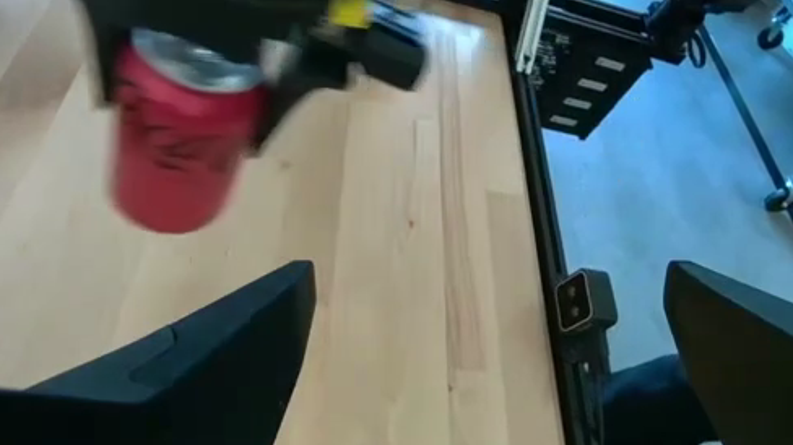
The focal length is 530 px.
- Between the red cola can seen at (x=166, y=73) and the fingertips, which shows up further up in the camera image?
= the red cola can seen at (x=166, y=73)
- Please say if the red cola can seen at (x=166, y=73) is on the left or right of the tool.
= left
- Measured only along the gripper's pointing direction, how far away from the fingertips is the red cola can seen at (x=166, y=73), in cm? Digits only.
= 10.0
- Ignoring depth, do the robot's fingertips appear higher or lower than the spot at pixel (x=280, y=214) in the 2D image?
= lower
